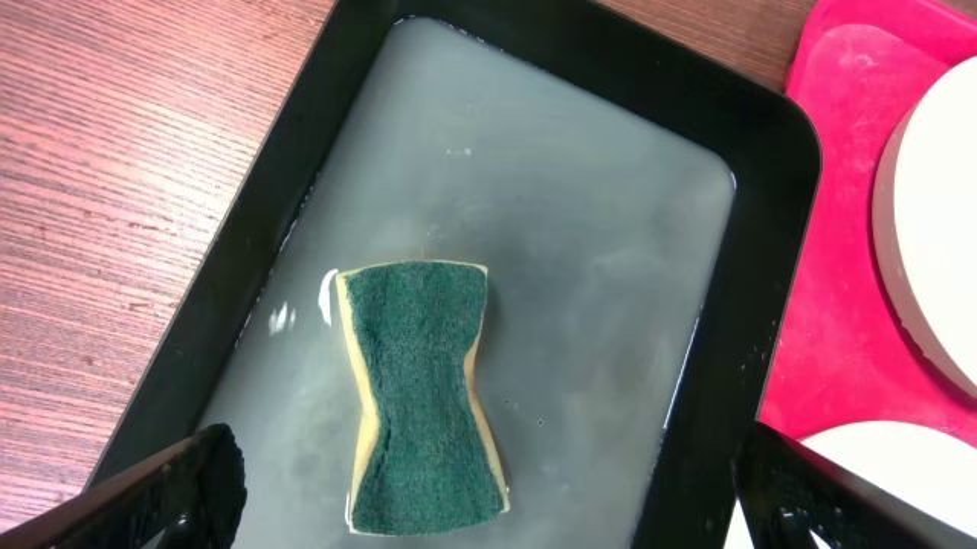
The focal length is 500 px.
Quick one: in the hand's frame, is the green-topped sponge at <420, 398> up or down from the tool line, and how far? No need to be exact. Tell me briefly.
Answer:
Shift 4 cm down.
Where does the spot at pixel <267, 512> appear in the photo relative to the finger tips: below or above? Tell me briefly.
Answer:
In the photo, the spot at pixel <267, 512> is below the finger tips.
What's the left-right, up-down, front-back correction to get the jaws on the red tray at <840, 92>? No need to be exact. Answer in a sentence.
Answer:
I'd say 18 cm to the right, 5 cm up and 19 cm forward.
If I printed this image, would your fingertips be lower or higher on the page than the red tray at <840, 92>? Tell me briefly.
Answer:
In the image, the fingertips appear lower than the red tray at <840, 92>.
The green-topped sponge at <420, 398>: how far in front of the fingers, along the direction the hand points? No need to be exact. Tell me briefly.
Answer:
Still 6 cm.
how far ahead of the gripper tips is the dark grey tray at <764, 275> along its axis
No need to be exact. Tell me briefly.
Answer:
Roughly 10 cm.
